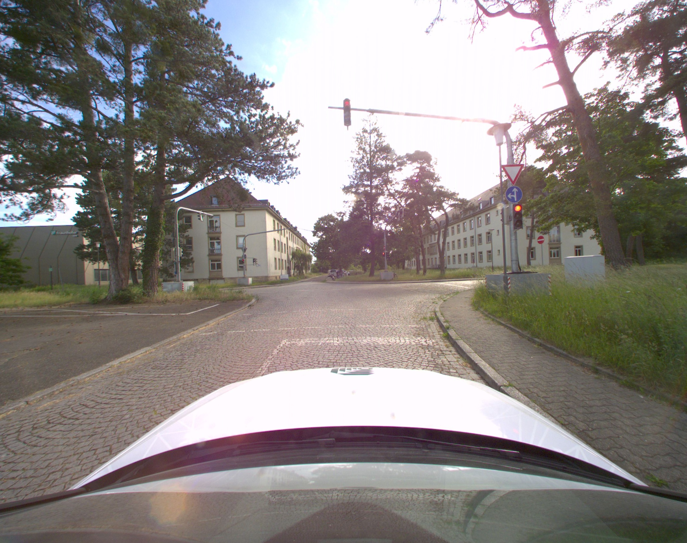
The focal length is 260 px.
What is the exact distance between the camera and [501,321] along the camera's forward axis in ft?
20.7

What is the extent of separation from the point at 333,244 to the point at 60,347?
1760 inches

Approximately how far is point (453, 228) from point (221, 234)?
5175 cm

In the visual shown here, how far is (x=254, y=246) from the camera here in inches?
1631

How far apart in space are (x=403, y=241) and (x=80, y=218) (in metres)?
39.5

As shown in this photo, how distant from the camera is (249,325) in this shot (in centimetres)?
759

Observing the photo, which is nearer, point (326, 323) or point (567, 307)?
point (567, 307)

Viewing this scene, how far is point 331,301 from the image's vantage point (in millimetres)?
12505

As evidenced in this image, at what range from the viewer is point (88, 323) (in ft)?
27.4

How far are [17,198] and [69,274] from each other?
44.5 meters

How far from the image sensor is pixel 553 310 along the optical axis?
5.22 metres

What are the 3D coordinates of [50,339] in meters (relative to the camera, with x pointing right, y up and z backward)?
(-7.45, -1.71, -6.43)

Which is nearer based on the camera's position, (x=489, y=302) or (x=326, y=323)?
(x=326, y=323)

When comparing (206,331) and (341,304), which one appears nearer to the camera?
(206,331)

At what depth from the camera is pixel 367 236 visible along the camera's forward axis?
35.4m

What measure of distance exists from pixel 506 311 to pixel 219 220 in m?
43.4

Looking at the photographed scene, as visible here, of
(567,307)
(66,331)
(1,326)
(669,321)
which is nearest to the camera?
(669,321)

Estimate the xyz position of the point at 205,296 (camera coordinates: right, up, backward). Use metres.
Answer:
(-8.08, -1.46, -14.55)

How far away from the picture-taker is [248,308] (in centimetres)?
1177

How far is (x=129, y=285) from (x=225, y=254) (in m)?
28.5

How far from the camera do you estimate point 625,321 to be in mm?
3585

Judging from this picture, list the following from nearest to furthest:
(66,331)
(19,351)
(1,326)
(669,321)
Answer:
(669,321)
(19,351)
(66,331)
(1,326)

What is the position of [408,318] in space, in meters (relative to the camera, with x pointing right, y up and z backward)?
(1.86, -1.48, -7.95)
